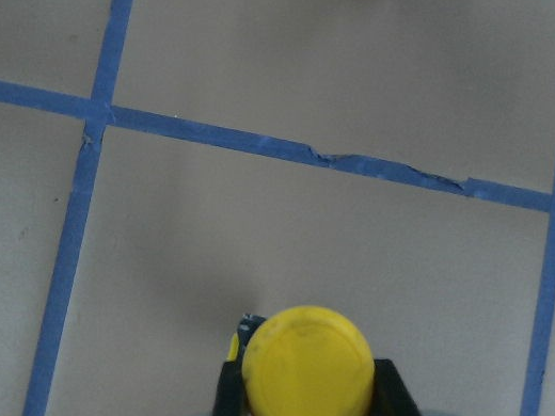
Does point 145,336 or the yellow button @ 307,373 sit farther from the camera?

point 145,336

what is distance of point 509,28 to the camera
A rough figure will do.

about 0.26 metres

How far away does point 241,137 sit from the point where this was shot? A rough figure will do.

about 0.24 metres

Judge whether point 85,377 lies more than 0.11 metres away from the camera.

yep

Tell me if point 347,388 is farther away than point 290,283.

nope

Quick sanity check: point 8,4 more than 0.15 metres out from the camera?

yep

